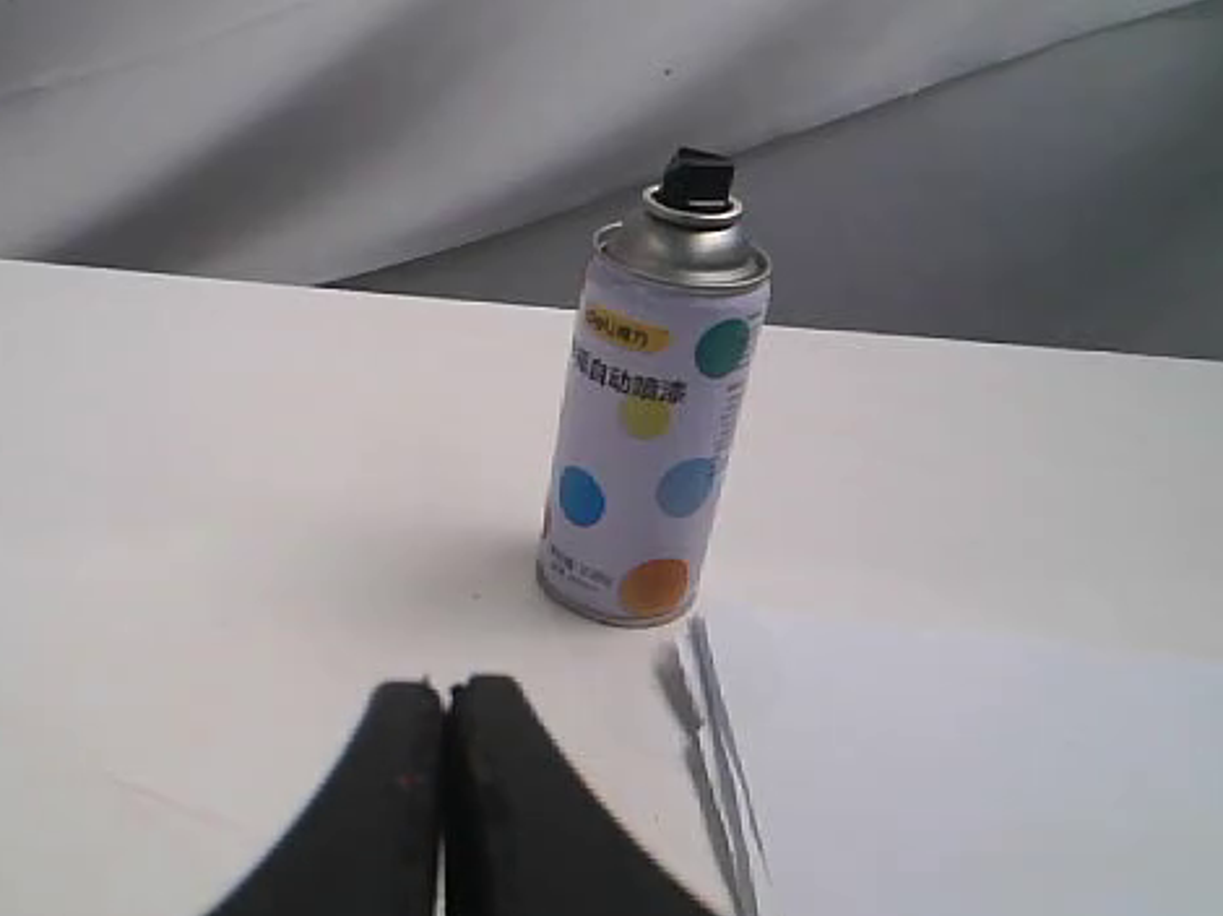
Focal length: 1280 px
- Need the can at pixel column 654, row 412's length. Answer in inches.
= 6.4
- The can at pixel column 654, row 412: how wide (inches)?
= 2.3
